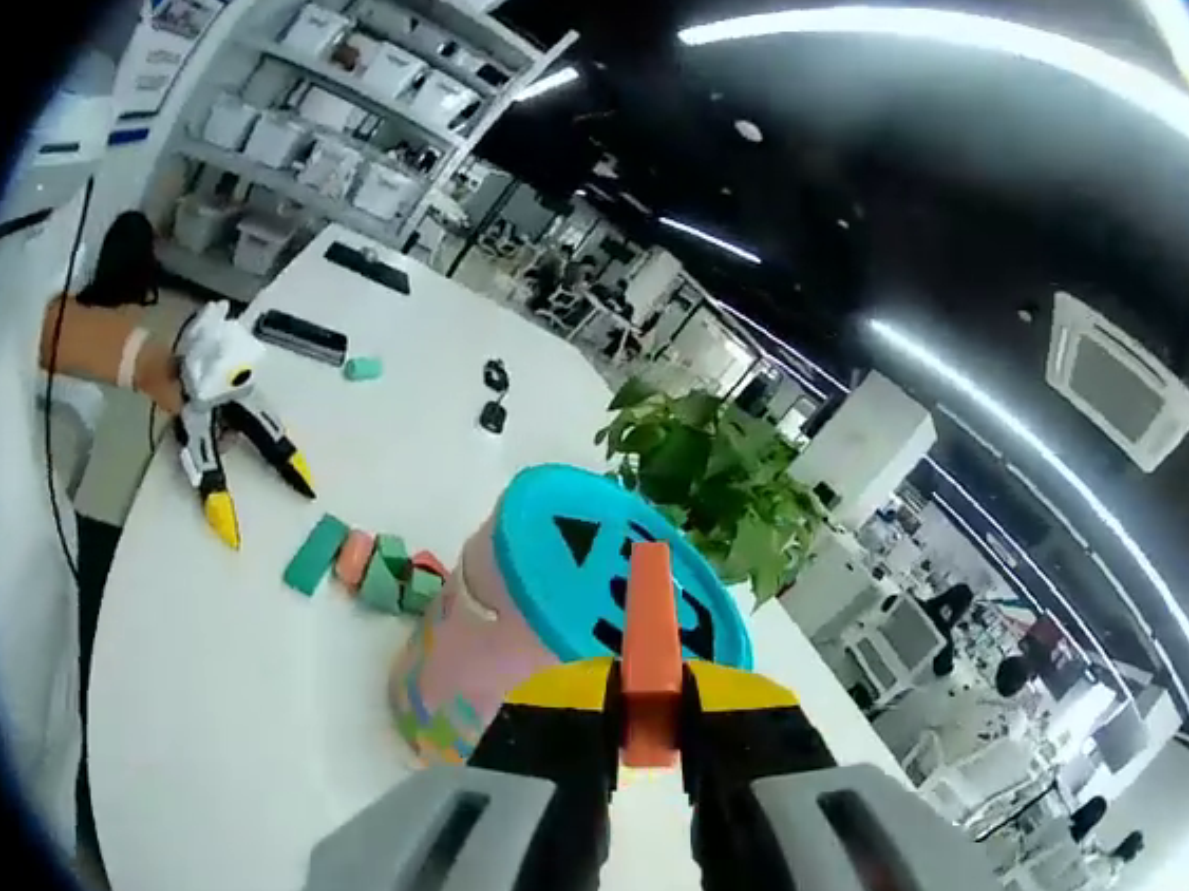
Input: How wide is the orange block where the fingers would close on it (inches)?
Output: 0.6
Input: How far is the orange block from where the picture was taken (inches)?
Output: 5.2
